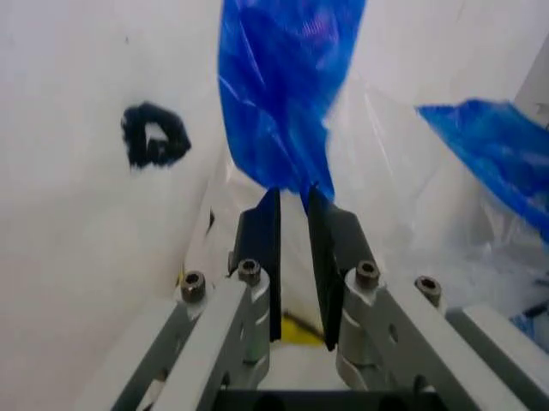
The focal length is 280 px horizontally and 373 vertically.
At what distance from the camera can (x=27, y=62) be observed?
22.3cm

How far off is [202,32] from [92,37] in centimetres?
9.3

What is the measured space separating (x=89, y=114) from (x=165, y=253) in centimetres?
12.8

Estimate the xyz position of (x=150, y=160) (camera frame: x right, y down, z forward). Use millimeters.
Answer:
(-122, -34, 275)

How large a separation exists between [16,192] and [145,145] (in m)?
0.111

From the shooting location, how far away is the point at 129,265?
0.301 meters

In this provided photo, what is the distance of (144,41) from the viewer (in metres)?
0.246

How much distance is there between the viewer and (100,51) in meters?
0.237

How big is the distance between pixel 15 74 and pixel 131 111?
0.085 m

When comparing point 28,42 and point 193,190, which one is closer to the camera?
point 28,42

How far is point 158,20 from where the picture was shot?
0.245 metres

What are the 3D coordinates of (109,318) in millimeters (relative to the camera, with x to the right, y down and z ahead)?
(-187, 96, 315)

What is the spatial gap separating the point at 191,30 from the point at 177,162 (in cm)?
9.6

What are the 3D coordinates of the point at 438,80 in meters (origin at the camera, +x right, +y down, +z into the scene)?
(0.245, -0.140, 0.410)

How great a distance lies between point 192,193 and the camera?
30.2 centimetres

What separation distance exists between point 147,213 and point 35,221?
95 millimetres

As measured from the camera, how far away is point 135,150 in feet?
0.872

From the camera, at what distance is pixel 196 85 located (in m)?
0.275

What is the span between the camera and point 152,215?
29.2cm
